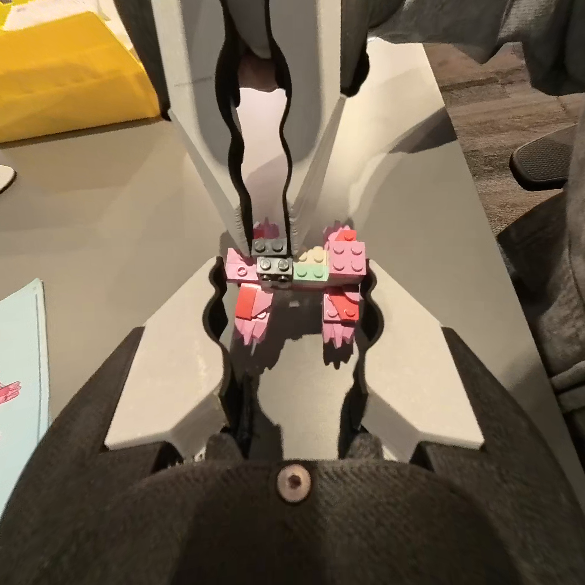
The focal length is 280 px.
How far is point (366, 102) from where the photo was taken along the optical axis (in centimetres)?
28.5

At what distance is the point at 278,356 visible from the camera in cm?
17.2

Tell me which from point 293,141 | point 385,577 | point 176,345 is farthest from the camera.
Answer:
point 293,141

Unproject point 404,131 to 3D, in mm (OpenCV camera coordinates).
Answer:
(101, -146, 252)

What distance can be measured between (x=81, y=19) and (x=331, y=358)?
0.380 metres

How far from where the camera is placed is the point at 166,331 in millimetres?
90

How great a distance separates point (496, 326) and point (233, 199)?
0.155 m

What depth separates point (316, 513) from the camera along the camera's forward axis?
0.153 ft

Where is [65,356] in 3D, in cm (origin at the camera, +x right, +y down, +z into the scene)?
(-16.0, 4.5, 20.2)

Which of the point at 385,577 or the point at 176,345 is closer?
the point at 385,577

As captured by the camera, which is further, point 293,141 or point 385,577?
point 293,141

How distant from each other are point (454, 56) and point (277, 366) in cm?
213.2

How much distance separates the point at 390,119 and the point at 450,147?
0.067 metres

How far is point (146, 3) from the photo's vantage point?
9.9 cm

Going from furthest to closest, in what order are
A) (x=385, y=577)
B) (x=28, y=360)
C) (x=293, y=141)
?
(x=28, y=360)
(x=293, y=141)
(x=385, y=577)

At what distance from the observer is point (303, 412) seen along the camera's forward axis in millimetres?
153

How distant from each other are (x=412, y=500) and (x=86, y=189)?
0.380 m

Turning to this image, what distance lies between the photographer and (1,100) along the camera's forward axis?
1.132ft

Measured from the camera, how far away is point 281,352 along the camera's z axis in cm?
17.3

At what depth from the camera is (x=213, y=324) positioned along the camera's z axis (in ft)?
0.320

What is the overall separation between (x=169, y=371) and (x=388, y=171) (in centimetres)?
22.7

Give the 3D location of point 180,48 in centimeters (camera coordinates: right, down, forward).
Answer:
(-4.0, -8.8, 10.2)

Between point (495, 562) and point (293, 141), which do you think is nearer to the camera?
point (495, 562)
